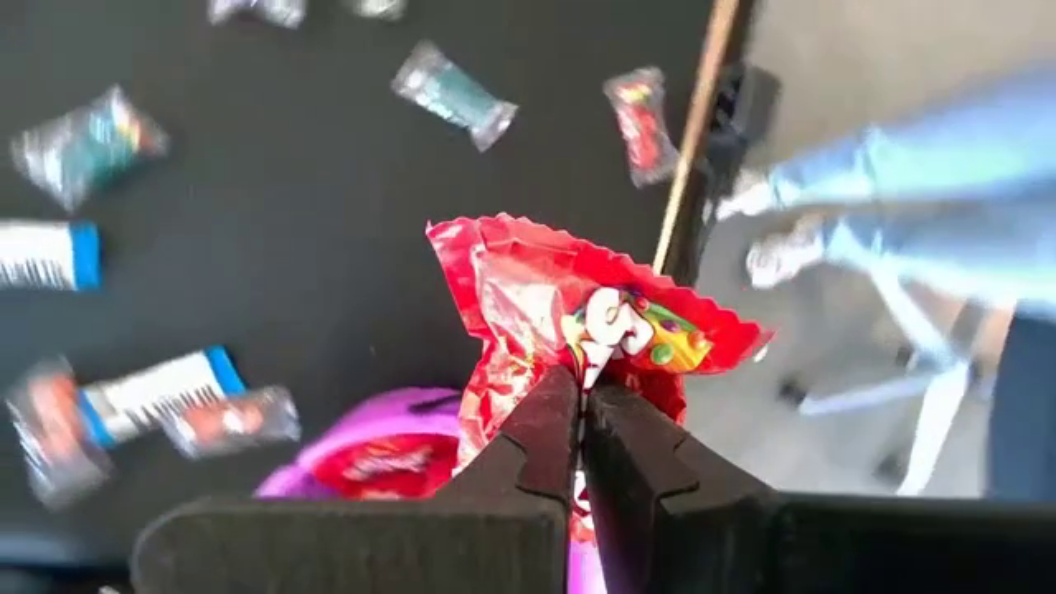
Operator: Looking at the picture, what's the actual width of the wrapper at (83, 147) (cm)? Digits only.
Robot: 4.6
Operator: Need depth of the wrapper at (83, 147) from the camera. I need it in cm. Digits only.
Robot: 32.4
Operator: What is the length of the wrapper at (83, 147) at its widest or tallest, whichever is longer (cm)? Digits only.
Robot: 7.6
